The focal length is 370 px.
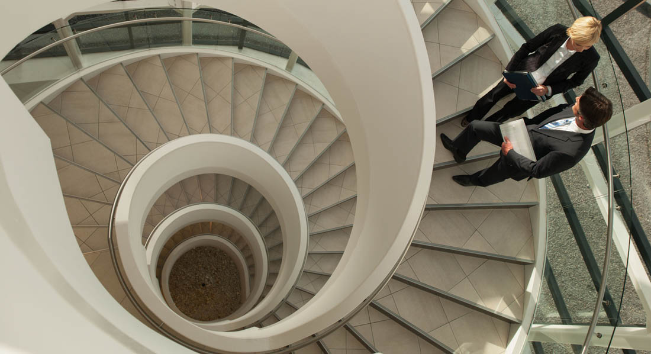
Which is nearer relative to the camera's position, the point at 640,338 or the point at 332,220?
the point at 640,338

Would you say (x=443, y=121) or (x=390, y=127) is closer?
(x=390, y=127)

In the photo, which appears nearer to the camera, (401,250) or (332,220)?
(401,250)

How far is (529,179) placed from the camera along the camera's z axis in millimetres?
4117

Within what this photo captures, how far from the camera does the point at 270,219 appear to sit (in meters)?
9.06

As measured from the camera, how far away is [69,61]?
16.1 ft

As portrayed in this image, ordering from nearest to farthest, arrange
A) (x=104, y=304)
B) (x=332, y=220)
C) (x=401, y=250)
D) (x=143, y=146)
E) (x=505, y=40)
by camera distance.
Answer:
(x=104, y=304) → (x=401, y=250) → (x=505, y=40) → (x=143, y=146) → (x=332, y=220)

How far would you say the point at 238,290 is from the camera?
10.0 m

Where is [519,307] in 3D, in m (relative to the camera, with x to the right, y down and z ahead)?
(2.35, 1.58, 4.43)

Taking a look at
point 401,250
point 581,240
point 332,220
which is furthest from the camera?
point 332,220

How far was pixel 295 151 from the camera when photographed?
7.00 meters

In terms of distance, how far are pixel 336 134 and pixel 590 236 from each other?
170 inches

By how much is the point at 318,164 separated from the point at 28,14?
485 cm

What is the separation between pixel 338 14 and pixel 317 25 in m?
0.33

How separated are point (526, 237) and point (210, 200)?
6.21 metres

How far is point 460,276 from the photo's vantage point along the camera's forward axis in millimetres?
4500

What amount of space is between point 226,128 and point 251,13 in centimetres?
283

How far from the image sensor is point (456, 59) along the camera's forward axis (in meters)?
4.57

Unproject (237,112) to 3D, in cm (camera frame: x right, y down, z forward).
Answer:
(-159, -117, 661)

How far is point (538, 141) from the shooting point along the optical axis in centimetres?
352

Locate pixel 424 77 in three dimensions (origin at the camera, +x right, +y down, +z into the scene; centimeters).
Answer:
(78, -78, 289)

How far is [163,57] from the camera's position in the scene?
5855 mm

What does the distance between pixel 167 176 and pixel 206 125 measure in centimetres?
113
